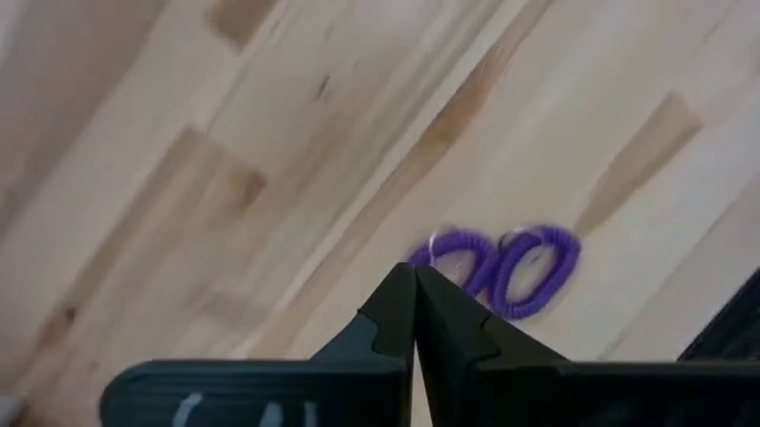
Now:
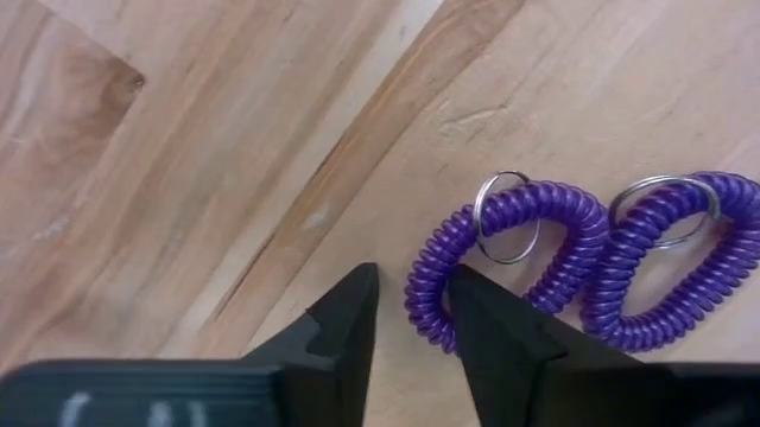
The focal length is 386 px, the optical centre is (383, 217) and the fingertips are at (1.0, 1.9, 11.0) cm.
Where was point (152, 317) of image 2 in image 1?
[257, 305]
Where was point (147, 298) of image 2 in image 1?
[258, 293]
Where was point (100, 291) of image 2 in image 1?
[231, 289]
